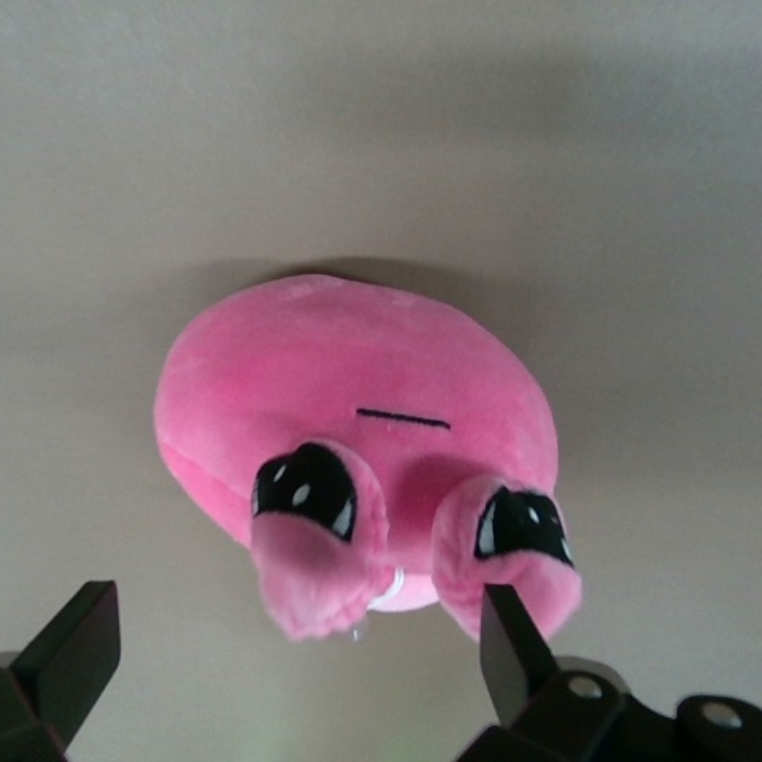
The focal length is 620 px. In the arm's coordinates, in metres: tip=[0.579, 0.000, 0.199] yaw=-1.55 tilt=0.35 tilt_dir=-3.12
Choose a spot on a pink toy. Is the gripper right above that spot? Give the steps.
Pink toy: at (350, 424)
Going straight down, the gripper lands at: (300, 604)
Error right in the picture: about 0.016 m
Error up in the picture: about 0.018 m
Picture right, in the arm's axes = (cos(yaw), sin(yaw)) = (cos(-1.55), sin(-1.55)) = (0.021, -1.000)
Picture up, in the arm's axes = (-sin(yaw), cos(yaw)) = (1.000, 0.021)
Move = error right * picture right + error up * picture up = 0.016 * (0.021, -1.000) + 0.018 * (1.000, 0.021) = (0.018, -0.016) m
Goal = tip + move = (0.579, 0.000) + (0.018, -0.016) = (0.597, -0.016) m
Distance to move = sqrt(0.018^2 + (-0.016)^2) = 0.024 m
Lined up (within 0.02 m)? 0.024 >= 0.02, so no
